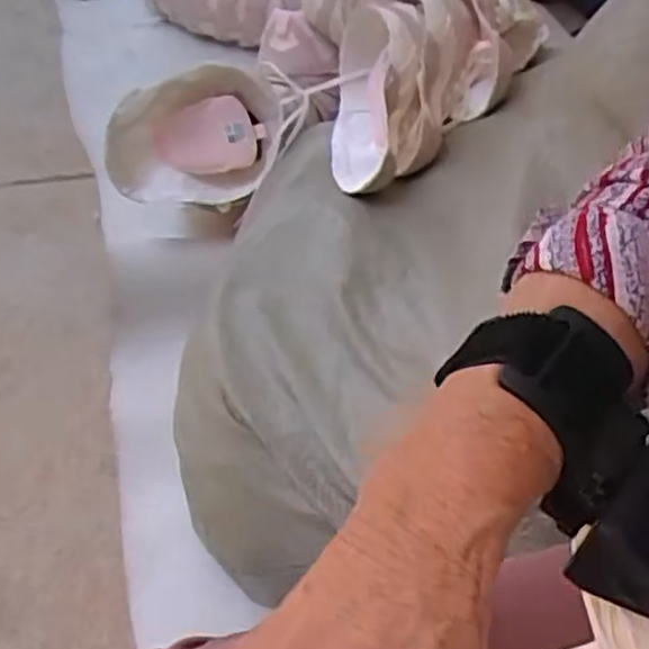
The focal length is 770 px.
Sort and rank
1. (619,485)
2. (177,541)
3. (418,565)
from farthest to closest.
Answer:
(177,541) > (619,485) > (418,565)

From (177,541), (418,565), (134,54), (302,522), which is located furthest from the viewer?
(134,54)

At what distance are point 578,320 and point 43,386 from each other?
2.581ft

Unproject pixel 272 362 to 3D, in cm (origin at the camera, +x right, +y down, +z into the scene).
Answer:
(-4.1, 3.1, 61.7)

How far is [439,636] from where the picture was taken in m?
0.194

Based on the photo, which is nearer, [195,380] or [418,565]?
[418,565]

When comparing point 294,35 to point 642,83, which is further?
point 294,35

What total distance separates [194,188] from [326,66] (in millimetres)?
305

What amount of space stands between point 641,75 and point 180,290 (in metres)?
0.526

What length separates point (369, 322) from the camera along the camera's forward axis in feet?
2.076

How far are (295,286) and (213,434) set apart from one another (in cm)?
14.6

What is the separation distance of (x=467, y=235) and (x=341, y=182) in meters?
0.183

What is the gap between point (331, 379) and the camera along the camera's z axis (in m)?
0.607

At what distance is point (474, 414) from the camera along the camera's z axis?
0.220 m

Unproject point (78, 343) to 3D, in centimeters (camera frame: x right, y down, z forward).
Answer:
(-29.8, 2.3, 93.9)

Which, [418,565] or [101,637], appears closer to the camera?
[418,565]

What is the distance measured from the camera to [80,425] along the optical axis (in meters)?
0.857

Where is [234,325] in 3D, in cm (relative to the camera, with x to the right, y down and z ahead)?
(-7.3, 0.1, 62.7)

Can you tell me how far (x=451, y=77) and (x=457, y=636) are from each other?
27.59 inches

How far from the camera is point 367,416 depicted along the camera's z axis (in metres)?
0.575

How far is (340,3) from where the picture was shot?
39.39 inches

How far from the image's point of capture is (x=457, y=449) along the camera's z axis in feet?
0.704

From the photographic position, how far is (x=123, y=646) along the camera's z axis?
0.672 metres
